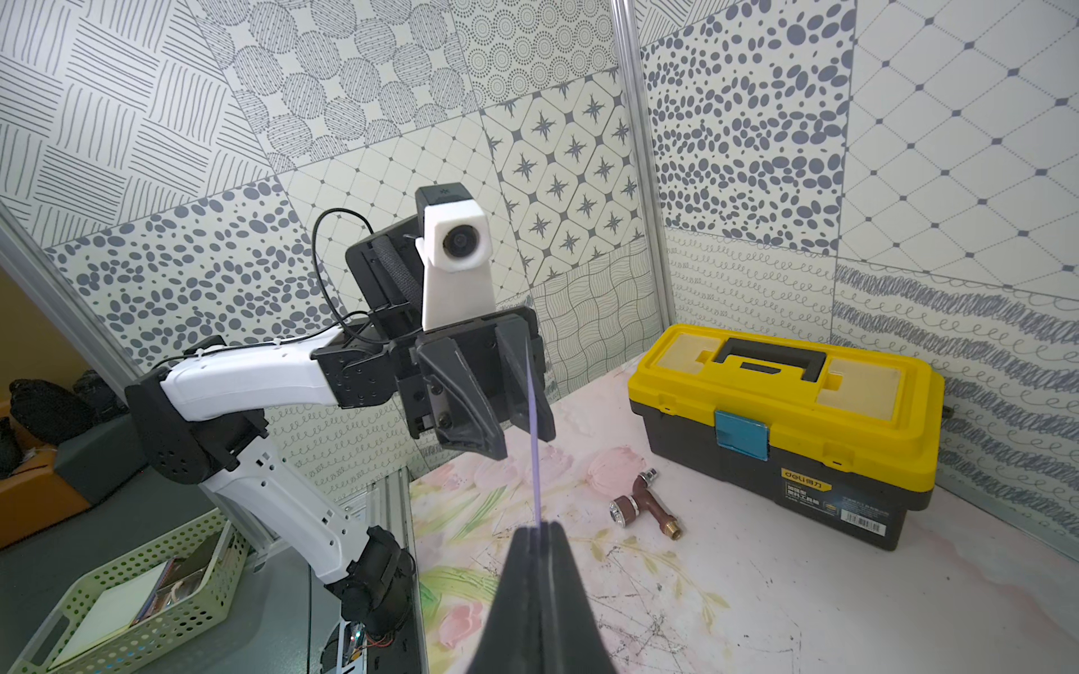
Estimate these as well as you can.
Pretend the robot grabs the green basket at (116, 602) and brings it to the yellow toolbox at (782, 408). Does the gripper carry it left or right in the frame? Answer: right
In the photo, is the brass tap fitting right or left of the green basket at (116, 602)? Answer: right
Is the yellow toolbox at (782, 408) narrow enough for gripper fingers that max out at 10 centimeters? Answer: no
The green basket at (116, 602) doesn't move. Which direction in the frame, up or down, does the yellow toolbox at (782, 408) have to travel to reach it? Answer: down
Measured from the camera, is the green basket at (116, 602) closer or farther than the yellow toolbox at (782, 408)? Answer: farther
